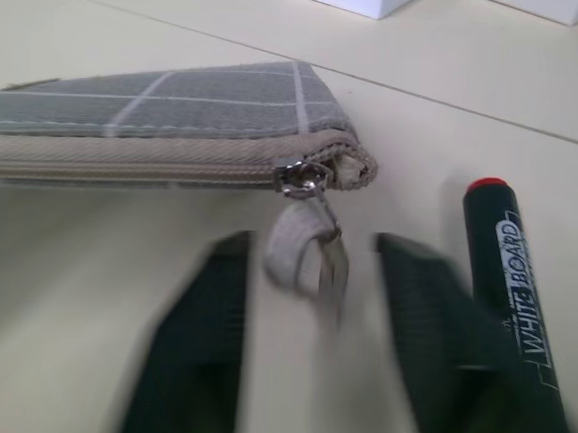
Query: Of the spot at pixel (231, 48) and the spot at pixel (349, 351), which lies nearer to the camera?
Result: The spot at pixel (349, 351).
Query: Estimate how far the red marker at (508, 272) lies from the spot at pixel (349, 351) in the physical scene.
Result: ~53 mm.
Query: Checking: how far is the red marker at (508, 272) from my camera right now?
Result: ~120 mm.
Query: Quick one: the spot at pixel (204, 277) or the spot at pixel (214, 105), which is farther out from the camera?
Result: The spot at pixel (214, 105).
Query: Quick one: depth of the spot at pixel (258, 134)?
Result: ~89 mm.
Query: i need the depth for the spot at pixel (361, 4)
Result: ~285 mm.
